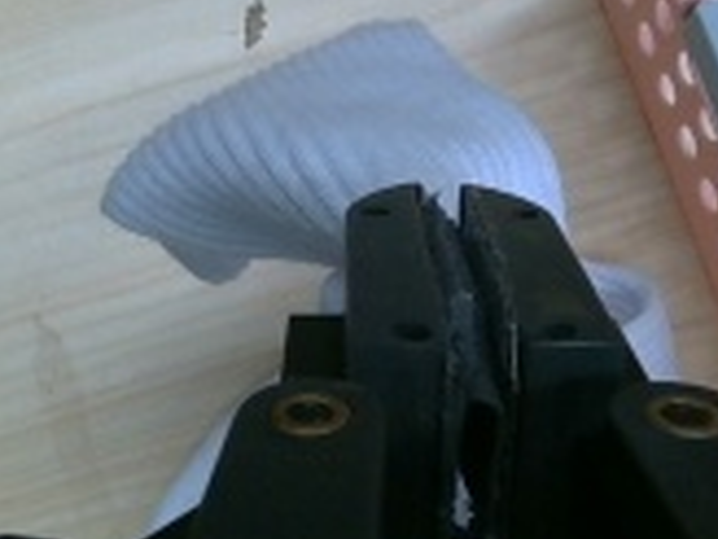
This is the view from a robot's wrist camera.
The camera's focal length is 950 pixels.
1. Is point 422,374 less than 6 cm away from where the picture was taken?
No.
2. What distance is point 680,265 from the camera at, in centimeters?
Around 26.5 cm.
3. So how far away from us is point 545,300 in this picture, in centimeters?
Around 8.7 cm.
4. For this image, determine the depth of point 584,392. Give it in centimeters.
Around 8.1 cm.
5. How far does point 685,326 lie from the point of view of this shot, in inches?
Around 10.3 in.
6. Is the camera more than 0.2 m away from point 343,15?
Yes.
